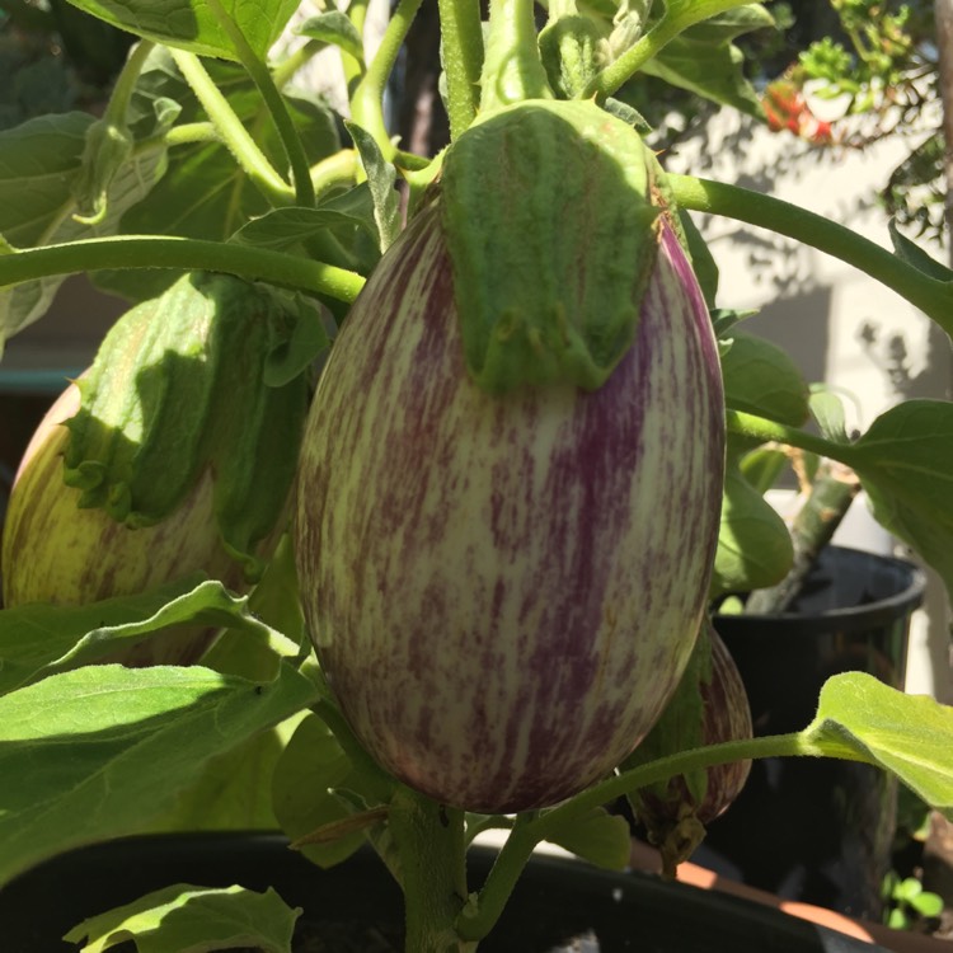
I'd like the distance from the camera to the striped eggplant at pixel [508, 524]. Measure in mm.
~375 millimetres.

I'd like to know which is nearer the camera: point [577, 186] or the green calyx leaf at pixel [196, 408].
Point [577, 186].

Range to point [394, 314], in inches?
~15.4 inches.

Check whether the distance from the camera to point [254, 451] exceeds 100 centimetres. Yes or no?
No.

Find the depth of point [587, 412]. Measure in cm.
~37.8 centimetres.

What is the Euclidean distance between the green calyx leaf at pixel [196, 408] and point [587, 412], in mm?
~146 millimetres.

